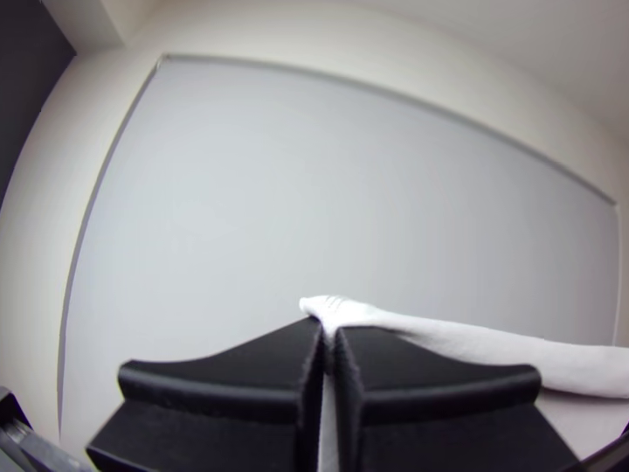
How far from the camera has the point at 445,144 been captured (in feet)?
2.418

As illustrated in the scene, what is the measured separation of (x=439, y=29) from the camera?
2.703 feet

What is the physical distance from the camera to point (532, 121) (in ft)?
2.473

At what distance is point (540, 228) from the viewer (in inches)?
27.58

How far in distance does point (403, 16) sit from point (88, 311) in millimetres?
1373

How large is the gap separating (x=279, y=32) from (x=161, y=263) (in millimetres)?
765

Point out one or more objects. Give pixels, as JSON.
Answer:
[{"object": "cloth", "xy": [454, 337]}]

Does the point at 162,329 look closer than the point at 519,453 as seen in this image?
No

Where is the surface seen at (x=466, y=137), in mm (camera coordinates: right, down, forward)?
(424, -280, 744)

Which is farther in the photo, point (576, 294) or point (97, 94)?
point (97, 94)

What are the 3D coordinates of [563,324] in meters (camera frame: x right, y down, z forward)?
(0.747, 0.268, 0.649)

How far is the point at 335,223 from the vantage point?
2.277ft

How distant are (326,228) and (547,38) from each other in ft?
3.307

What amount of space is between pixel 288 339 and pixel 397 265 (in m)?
0.638

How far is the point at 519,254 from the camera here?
0.686m

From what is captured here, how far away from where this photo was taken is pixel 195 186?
70.9cm

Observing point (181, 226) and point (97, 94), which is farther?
point (97, 94)

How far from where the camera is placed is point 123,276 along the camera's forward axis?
66.4cm
